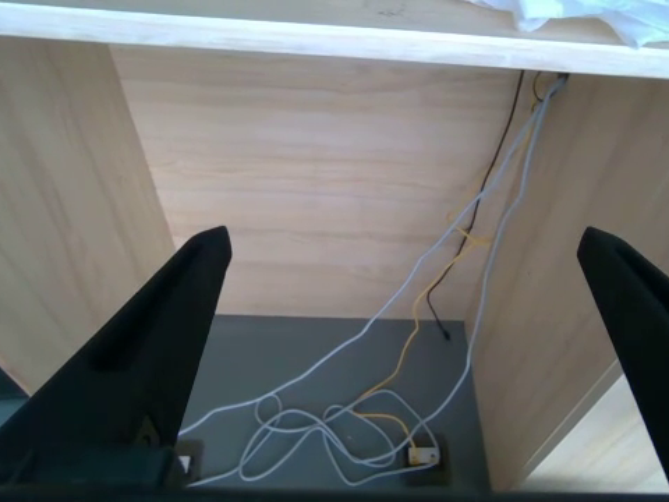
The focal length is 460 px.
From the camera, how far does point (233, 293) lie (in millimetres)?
1186

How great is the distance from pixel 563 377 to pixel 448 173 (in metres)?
0.430

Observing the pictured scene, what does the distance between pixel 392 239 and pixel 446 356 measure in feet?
1.172

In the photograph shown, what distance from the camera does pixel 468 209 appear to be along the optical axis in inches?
37.42

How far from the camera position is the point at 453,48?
270 millimetres

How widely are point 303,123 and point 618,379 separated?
0.642m

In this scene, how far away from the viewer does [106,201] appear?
0.770 metres

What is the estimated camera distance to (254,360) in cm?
116.1

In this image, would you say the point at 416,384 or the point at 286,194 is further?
the point at 416,384

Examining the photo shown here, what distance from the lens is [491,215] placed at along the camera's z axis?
95.5 centimetres

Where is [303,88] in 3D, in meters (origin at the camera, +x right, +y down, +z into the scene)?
(-0.051, -0.274, 0.795)

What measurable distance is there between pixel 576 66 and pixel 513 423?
0.773 m

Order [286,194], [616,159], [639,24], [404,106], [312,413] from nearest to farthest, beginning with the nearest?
[639,24] → [616,159] → [404,106] → [286,194] → [312,413]

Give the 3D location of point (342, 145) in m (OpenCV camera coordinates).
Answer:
(0.016, -0.195, 0.869)

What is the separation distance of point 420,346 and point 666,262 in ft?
2.455

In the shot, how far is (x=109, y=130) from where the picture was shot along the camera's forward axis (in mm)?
777

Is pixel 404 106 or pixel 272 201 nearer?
pixel 404 106

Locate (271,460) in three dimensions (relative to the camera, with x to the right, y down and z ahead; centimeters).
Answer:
(-13.8, 46.6, 101.7)

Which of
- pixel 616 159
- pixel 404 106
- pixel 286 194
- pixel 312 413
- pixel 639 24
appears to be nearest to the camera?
pixel 639 24

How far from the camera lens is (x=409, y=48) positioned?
27.3 cm

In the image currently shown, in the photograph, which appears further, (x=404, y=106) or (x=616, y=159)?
(x=404, y=106)

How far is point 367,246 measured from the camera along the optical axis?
104.6cm

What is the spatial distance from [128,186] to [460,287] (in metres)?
0.762
